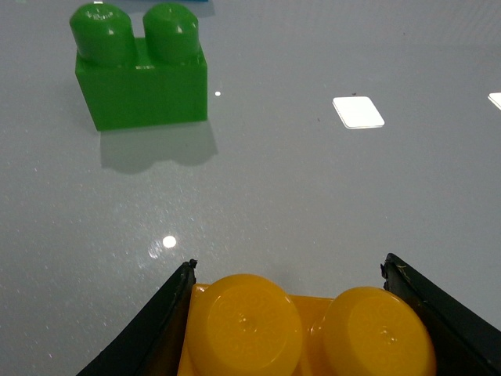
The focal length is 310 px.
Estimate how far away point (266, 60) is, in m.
0.247
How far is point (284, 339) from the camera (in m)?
0.067
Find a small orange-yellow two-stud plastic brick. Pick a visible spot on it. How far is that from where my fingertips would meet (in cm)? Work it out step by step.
Where the fingertips would meet: at (277, 258), depth ≈ 10.2 cm
Small orange-yellow two-stud plastic brick: at (249, 329), depth ≈ 6.7 cm
Forward = object depth - fingertip depth = 6.7 - 10.2 = -3.5 cm
Right of the fingertips ≈ -0.9 cm
Down from the fingertips ≈ 0.8 cm
Total distance = √(forward² + right² + down²) = √((-3.5)² + (-0.9)² + 0.8²) = 3.7 cm
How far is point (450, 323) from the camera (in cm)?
7.1
